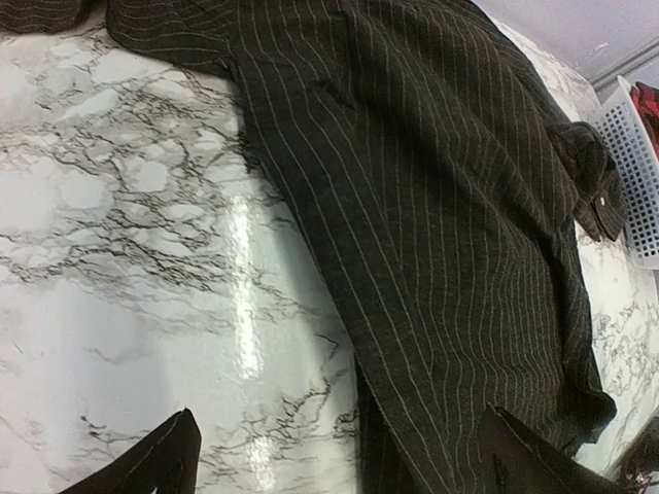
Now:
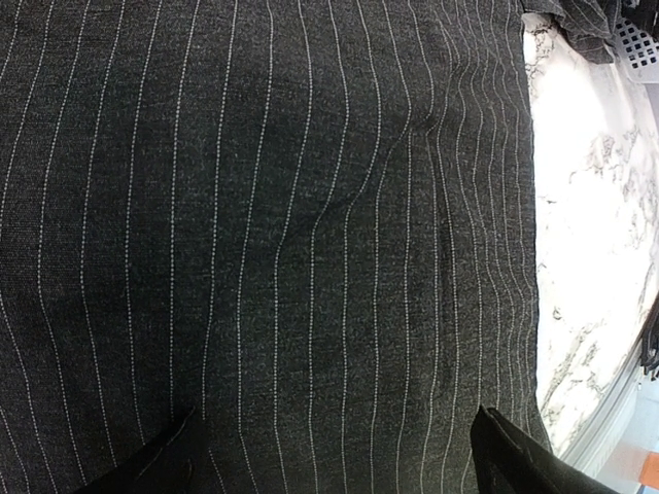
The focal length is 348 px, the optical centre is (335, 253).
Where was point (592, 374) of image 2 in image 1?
hidden
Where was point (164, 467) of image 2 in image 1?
on the gripper
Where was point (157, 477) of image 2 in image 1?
on the gripper
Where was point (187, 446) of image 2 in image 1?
on the gripper
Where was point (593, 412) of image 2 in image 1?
out of view
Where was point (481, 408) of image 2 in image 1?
on the gripper
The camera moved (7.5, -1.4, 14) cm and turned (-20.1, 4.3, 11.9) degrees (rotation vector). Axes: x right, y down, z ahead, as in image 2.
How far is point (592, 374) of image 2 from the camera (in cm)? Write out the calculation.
Match in image 1: hidden, so can't triangulate
Depth by eye ≈ 21.6 cm
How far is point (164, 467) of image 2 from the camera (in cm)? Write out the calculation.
Match in image 1: it moves with the camera, so can't triangulate
Depth by eye ≈ 6.7 cm
